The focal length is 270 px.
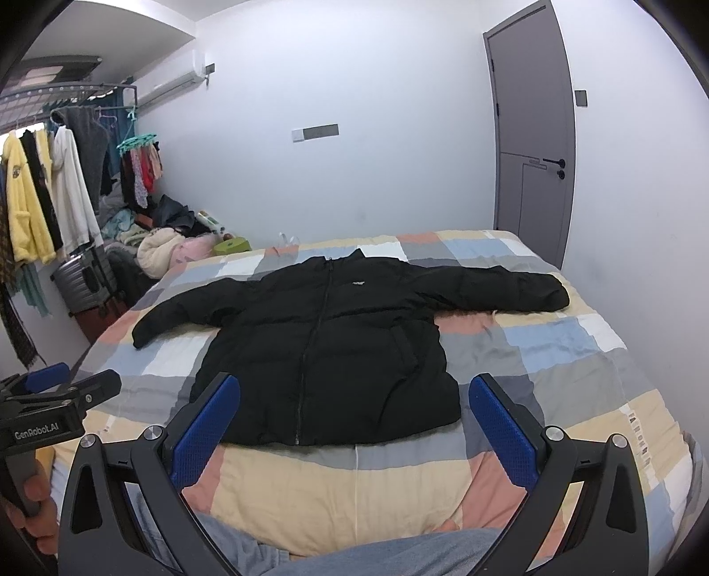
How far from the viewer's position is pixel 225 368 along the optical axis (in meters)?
0.536

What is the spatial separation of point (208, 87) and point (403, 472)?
258.2 cm

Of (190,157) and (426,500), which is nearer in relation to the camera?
(426,500)

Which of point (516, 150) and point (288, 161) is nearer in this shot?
point (516, 150)

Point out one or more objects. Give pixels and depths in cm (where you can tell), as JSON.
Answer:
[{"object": "suitcase", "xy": [84, 283]}, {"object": "grey door", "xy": [531, 132], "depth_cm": 118.7}, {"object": "clothes rack", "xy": [131, 97]}]

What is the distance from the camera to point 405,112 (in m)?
1.669

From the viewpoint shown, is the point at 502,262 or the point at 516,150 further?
the point at 516,150

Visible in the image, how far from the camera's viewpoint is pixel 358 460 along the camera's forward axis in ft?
1.280

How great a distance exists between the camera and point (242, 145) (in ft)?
5.819

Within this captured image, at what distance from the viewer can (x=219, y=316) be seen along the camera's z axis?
715 mm

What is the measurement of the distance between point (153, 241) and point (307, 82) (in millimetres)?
1692

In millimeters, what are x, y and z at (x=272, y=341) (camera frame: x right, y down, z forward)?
(-183, 102, 598)

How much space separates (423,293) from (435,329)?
0.142m

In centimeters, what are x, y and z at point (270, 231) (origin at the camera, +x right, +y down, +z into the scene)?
(-67.8, -54.0, 214.4)

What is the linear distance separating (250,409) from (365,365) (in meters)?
0.228

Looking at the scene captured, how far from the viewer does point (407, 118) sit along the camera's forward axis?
169.4 centimetres

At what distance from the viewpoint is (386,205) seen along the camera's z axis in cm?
205.4

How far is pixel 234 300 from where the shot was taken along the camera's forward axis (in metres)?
0.751
